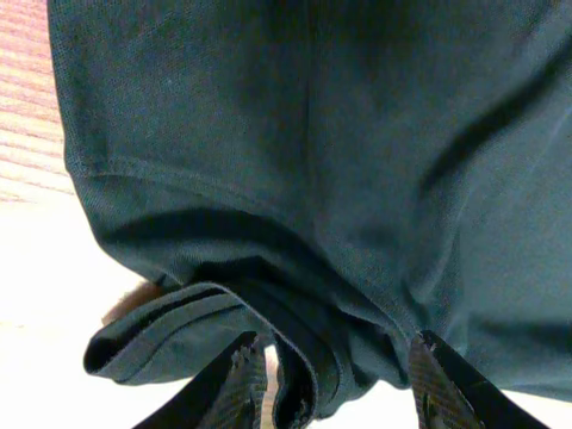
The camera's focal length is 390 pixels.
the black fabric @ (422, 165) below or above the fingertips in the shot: above
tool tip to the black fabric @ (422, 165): 9.7 cm
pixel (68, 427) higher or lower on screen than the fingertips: lower
